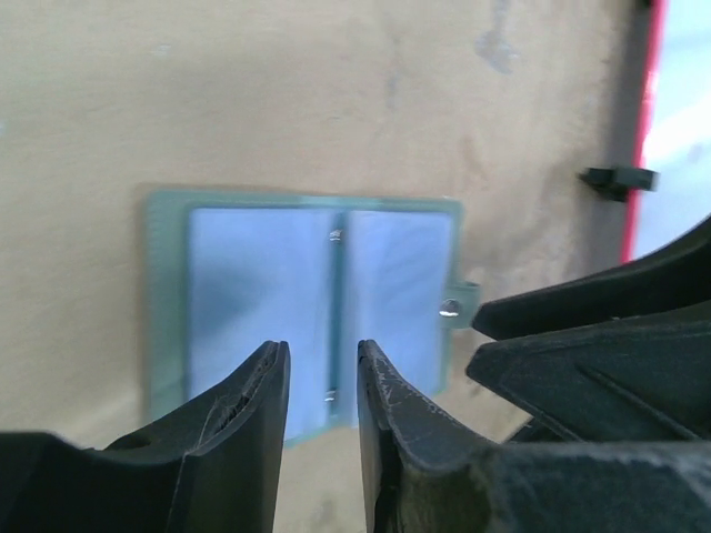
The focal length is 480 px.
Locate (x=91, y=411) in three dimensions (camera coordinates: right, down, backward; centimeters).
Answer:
(-8.5, 4.6, -15.0)

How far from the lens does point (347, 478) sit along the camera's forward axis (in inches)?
9.06

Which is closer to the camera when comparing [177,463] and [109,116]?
[177,463]

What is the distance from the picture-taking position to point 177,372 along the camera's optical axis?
6.54 inches

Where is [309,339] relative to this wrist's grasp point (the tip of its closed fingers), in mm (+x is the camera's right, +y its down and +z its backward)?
(-9, 3, -48)

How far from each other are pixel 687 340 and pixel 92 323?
0.598 feet

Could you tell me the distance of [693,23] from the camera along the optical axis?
0.329 meters

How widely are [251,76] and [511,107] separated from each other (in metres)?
0.165

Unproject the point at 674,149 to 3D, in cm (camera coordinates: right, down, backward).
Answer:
(21.9, -8.0, -32.9)

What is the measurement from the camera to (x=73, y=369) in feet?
0.476

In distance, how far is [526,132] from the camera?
0.943 ft

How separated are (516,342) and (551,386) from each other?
1.9cm

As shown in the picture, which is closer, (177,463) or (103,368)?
(177,463)

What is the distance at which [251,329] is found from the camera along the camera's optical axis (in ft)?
0.588

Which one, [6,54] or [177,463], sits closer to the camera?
[177,463]

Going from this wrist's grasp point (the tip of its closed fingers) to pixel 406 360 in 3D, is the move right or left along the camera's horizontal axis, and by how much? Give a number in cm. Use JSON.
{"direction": "right", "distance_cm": 3.5}

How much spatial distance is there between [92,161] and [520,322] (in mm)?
174

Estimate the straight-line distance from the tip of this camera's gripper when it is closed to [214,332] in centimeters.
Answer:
4.6

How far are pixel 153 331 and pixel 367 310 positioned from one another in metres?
0.089

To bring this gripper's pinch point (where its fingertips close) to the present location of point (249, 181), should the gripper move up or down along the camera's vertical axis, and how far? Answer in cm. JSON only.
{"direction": "up", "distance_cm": 5.8}

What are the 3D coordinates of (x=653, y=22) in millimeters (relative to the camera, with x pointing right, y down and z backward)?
(205, -168, -330)

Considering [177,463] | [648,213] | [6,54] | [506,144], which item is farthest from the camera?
[648,213]

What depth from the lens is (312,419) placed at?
202 mm

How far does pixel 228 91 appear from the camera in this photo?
165mm

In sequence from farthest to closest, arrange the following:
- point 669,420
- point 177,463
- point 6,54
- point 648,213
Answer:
point 648,213 > point 669,420 > point 6,54 > point 177,463

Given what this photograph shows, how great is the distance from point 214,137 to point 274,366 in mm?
90

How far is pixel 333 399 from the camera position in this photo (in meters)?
0.207
